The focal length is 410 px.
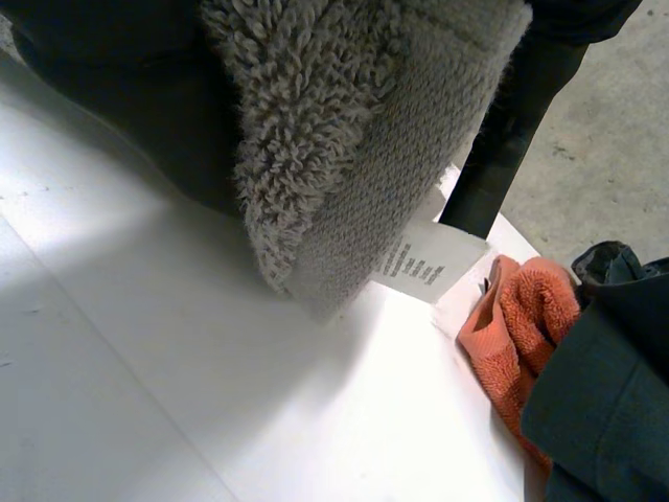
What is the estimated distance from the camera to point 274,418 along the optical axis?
13.6 centimetres

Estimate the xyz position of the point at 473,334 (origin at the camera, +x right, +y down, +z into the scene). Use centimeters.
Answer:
(8.1, 5.0, 23.5)

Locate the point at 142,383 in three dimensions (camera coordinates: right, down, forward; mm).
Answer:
(-53, 38, 116)

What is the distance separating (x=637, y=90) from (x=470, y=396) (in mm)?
464

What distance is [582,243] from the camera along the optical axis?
0.551 metres

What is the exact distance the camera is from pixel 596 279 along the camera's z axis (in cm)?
26.8

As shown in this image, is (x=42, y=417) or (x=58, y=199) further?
(x=58, y=199)

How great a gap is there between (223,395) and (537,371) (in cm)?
18.8

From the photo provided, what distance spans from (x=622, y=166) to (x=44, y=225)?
0.596 m

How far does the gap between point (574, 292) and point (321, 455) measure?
0.611 ft

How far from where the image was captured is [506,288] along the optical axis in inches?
10.04

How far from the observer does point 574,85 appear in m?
0.501

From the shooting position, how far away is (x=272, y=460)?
0.126m

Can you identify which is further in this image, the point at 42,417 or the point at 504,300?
the point at 504,300

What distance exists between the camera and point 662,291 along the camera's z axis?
0.630 feet

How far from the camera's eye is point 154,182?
16.9cm

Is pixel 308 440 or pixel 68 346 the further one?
pixel 308 440
